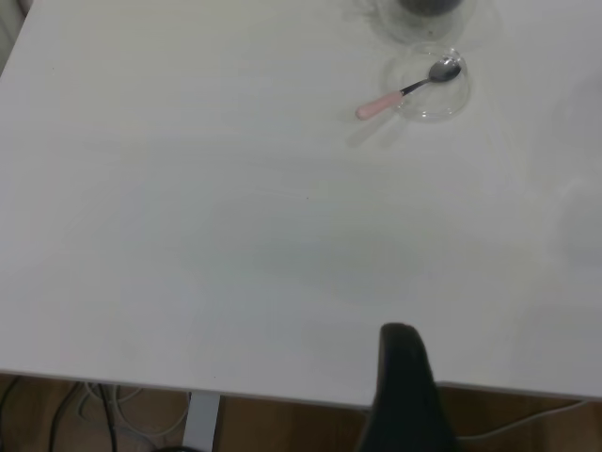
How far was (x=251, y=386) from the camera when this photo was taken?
1.501 ft

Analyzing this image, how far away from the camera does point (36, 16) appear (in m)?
0.62

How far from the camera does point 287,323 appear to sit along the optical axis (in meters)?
0.48

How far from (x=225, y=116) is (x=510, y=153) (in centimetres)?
27.4

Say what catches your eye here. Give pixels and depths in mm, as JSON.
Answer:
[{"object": "spoon", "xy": [404, 92], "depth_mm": 570}]

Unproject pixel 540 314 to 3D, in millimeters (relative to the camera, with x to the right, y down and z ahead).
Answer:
(191, 67, 477)

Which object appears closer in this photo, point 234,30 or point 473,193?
point 473,193

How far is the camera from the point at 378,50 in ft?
1.96

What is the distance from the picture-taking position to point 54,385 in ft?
4.28

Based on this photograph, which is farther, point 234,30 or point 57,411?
point 57,411

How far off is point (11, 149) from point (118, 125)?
0.10 metres

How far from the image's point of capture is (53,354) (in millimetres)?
469

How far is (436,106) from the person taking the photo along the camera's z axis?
564mm

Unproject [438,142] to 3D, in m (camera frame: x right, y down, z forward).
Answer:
(0.125, -0.086, 0.548)

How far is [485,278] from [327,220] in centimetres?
14.4

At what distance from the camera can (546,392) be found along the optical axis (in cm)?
45.3

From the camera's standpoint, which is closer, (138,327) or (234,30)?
(138,327)

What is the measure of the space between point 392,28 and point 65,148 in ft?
1.15
